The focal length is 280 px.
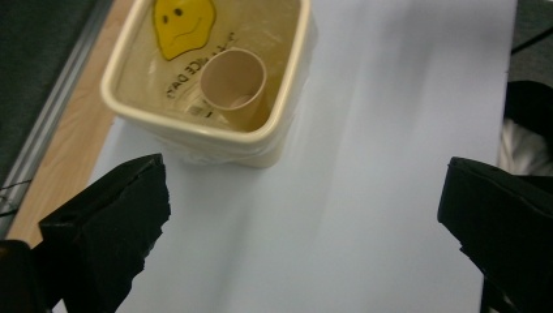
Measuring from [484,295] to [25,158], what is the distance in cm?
141.9

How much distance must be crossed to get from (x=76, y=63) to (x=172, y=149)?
1.18 m

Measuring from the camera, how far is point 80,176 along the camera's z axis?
0.40 m

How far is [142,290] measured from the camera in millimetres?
340

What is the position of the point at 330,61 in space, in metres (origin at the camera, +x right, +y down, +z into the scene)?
(0.075, -0.132, 0.392)

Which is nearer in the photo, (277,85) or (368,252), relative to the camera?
(368,252)

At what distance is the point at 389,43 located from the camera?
391mm

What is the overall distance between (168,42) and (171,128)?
0.409 feet

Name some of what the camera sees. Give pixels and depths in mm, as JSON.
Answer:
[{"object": "brown paper cup", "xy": [234, 78], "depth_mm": 345}]

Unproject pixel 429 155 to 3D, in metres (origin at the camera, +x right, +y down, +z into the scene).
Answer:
(0.192, -0.001, 0.354)

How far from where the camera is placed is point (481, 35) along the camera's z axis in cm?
38.4

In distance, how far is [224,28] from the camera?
12.73 inches

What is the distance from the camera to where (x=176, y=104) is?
0.35m

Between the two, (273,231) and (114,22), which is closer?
(273,231)

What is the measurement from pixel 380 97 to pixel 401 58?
0.07m

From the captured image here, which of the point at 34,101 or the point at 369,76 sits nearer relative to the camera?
the point at 369,76

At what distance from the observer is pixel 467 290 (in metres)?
0.32

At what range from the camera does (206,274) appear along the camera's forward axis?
34.0cm
